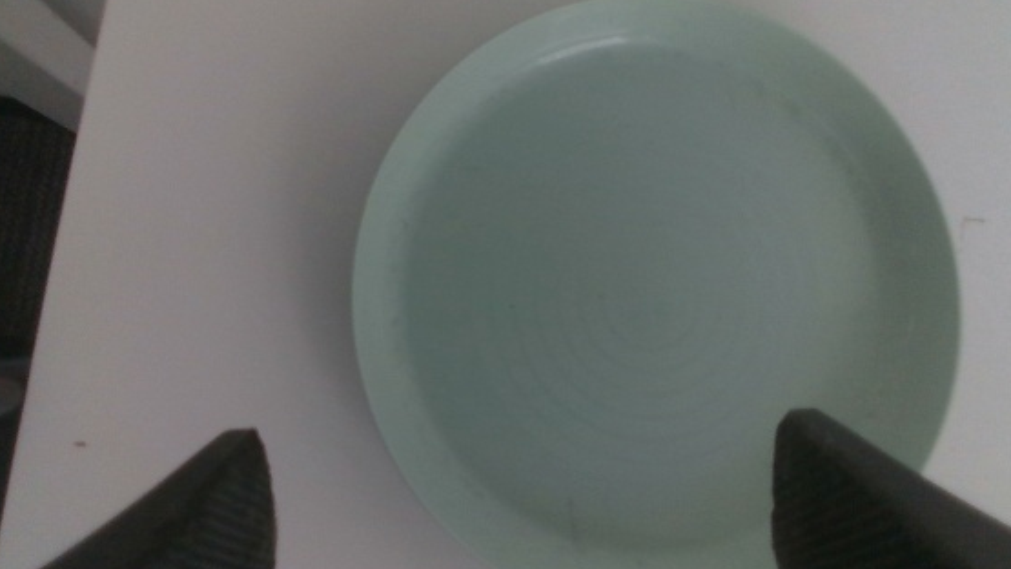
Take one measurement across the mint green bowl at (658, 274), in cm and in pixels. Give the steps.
Real span ≈ 19.5 cm
Opposite edges: (352, 298), (959, 298)
Span in the image = 959 - 352 = 607 px
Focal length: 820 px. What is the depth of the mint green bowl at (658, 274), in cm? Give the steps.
Distance from the camera = focal length · real span / span in the image = 820 · 19.5 / 607 = 26.3 cm
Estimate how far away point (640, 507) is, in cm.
26.1
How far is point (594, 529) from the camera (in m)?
0.259
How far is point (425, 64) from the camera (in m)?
0.278
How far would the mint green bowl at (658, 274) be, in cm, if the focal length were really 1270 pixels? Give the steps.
Distance from the camera = focal length · real span / span in the image = 1270 · 19.5 / 607 = 40.8 cm
